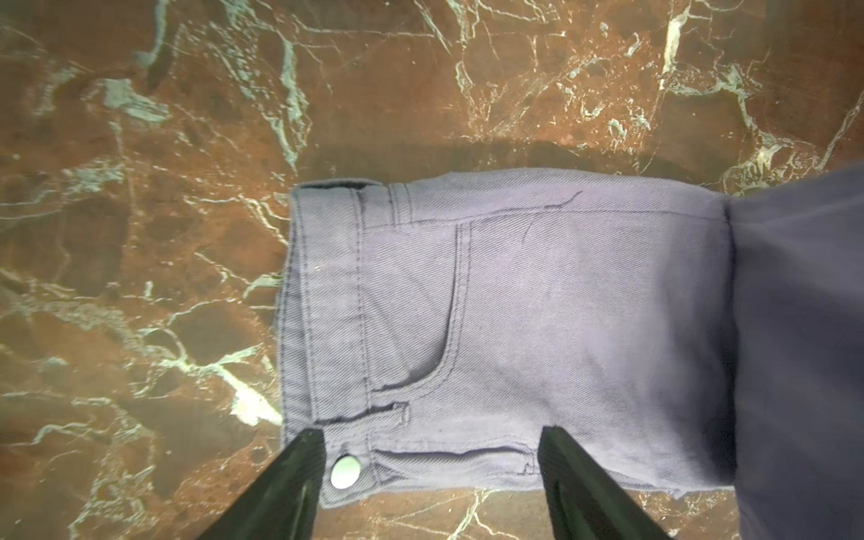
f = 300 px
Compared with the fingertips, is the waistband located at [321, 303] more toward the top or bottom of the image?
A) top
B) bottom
A
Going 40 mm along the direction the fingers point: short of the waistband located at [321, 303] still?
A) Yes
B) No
A
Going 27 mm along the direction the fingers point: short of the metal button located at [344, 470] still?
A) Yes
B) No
A
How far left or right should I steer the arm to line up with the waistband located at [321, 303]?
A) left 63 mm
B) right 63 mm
A
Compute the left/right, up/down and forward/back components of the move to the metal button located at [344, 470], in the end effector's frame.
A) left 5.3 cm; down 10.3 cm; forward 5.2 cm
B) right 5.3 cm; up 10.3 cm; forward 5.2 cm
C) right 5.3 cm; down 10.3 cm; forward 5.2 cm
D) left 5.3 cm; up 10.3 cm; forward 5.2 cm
A
